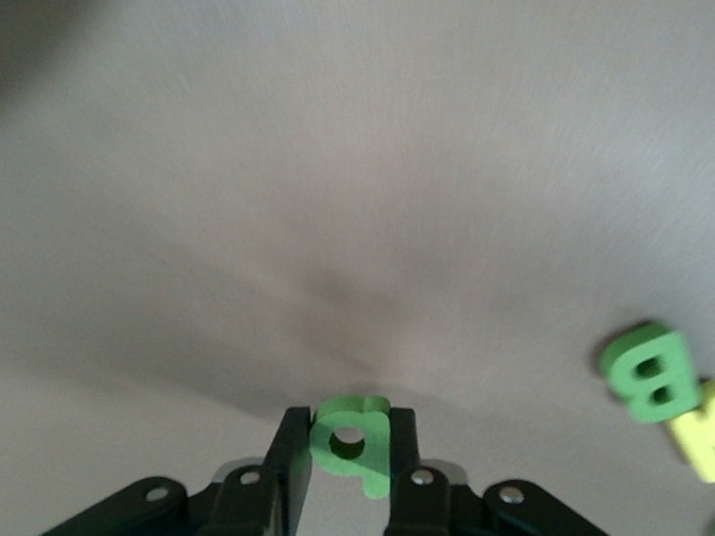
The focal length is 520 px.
If you measured straight from pixel (79,386) to pixel (711,491) with a ruler, what would you get? A rough figure will do. Reply in plain English. Answer: Close to 23 cm.
does pixel (448,349) sit closer to the lens than pixel (309,107) does Answer: no
I'd like to know the distance between pixel (703,378) and pixel (564,210). A rough figure will do. Reply in plain English. Answer: 8 cm or so.
Depth reading at pixel (703,378)? A rough figure will do. Reply in plain English. Answer: 17 cm or so.
